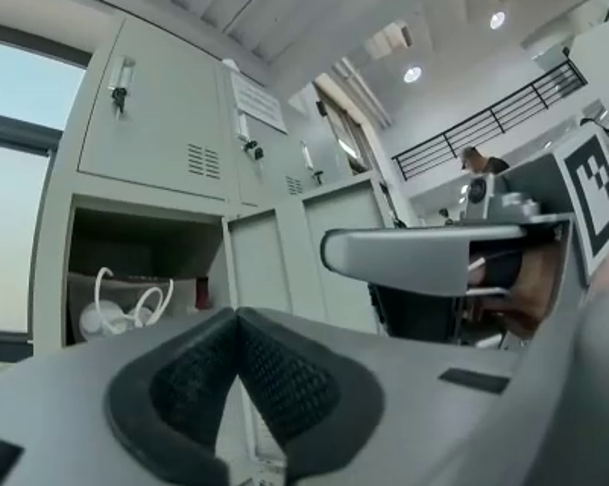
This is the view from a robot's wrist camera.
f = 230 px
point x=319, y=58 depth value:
1358 millimeters
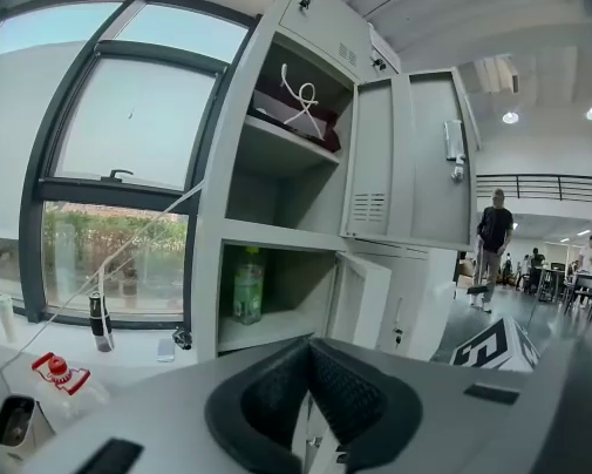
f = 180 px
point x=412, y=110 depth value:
294 millimeters
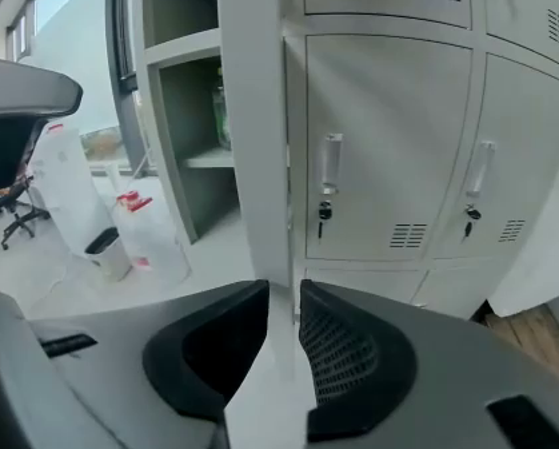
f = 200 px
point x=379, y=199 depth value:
330 millimeters
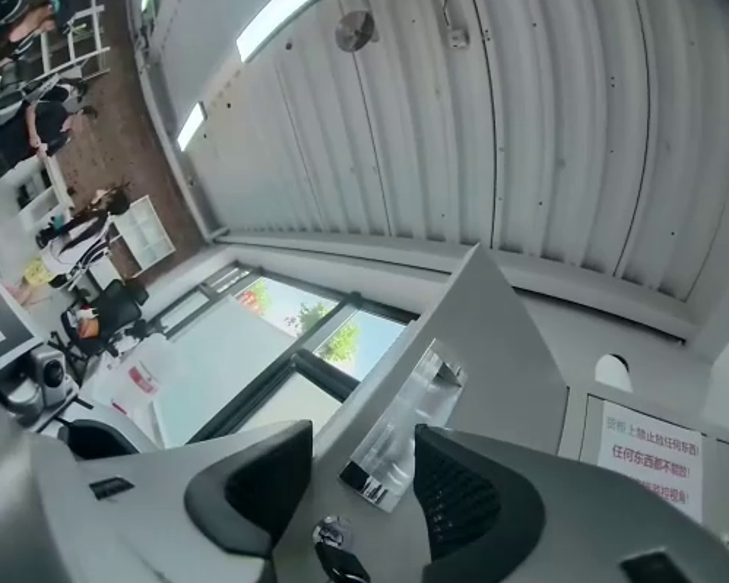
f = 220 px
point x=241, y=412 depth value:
1062 millimeters
